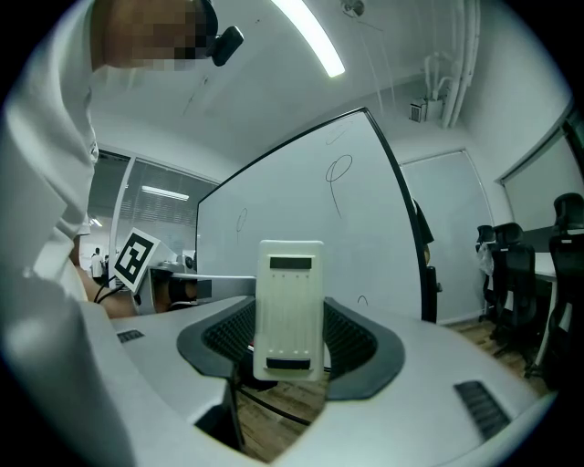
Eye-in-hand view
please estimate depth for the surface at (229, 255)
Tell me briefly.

I'd estimate 65.9 centimetres.

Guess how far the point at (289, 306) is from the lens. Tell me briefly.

Around 9.2 centimetres.

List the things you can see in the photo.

A pale rectangular object, dark gripper fingers, a whiteboard, black chairs, a black-and-white marker tag, a ceiling light, pipes and part of a person in white are in view.

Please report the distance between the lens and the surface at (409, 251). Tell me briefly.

Roughly 29.3 centimetres.

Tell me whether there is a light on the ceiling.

Yes, there is.

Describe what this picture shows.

A fisheye view of an office-like room shows a pale rectangular object with two dark strips held upright between dark gripper fingers, with a large whiteboard behind it.

